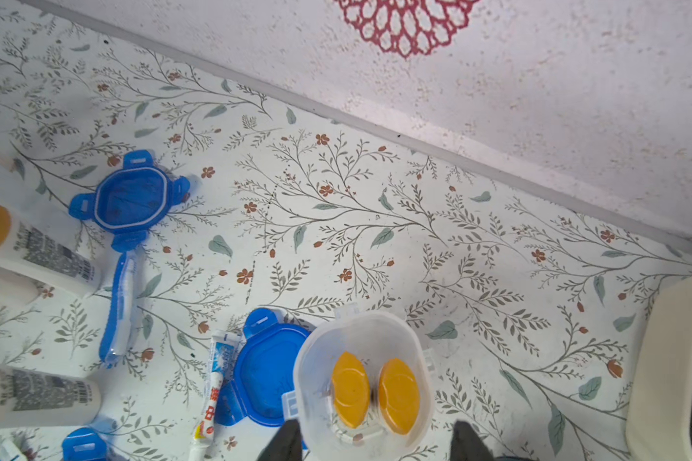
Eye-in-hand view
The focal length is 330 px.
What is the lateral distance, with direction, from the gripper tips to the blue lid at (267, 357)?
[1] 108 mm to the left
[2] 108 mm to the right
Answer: [1]
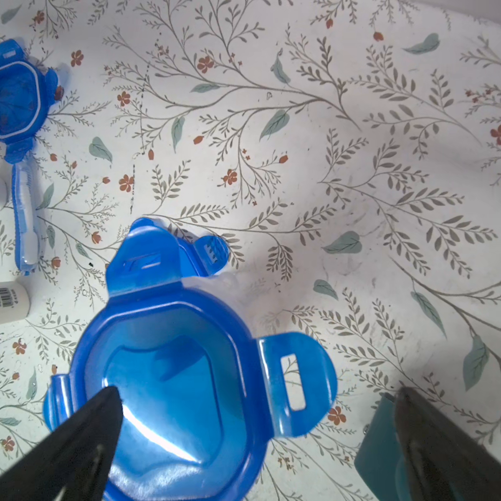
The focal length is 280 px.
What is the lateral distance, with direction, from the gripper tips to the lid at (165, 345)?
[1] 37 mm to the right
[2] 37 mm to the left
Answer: [2]
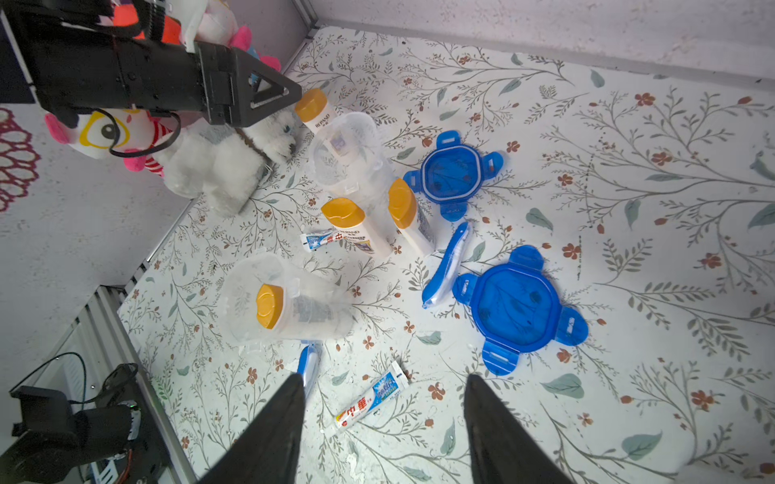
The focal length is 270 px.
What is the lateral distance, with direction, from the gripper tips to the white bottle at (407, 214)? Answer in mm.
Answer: 19 mm to the right.
